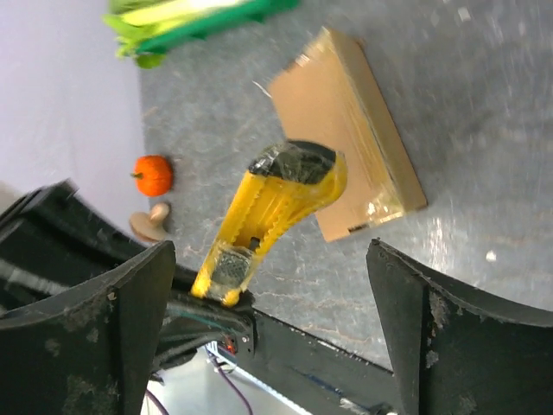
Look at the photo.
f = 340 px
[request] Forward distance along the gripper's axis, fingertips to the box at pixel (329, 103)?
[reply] 19.6 cm
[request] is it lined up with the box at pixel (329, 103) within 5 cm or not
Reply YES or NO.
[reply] NO
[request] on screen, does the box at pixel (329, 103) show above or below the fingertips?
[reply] above
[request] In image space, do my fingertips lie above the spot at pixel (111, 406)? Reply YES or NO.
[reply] YES
